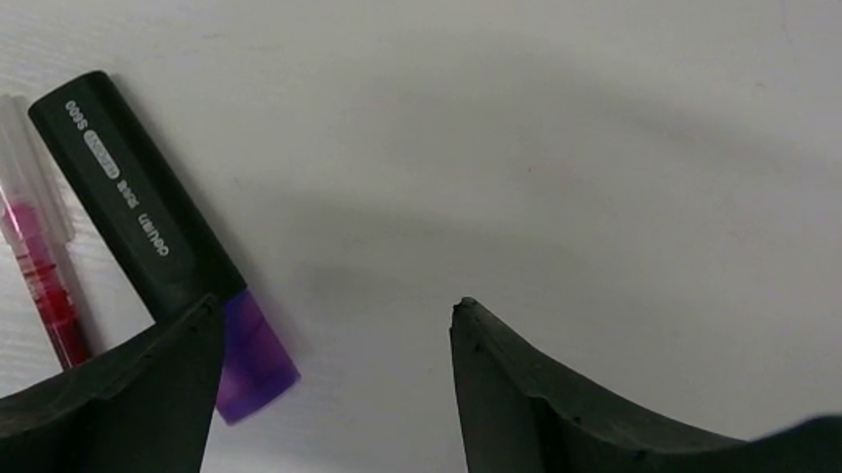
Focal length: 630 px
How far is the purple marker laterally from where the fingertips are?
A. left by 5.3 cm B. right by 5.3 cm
A
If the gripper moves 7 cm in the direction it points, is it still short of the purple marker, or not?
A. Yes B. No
B
